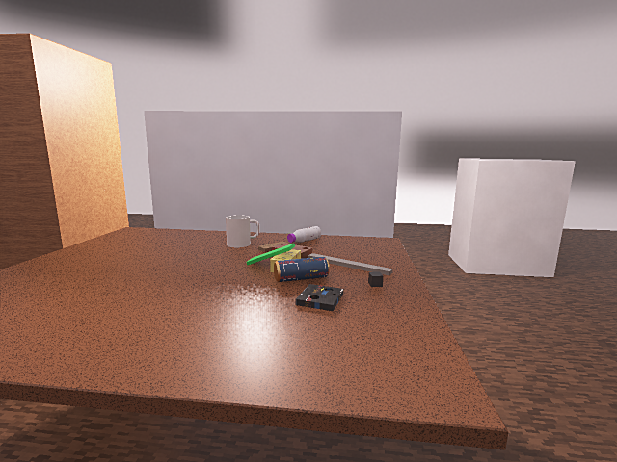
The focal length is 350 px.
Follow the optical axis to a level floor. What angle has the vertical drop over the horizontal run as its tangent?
about 13 degrees
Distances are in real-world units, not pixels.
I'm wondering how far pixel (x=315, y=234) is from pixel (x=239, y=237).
about 11 inches
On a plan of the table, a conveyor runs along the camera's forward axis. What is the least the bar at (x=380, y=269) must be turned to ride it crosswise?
about 32 degrees
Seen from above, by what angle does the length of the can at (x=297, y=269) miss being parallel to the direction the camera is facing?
about 72 degrees
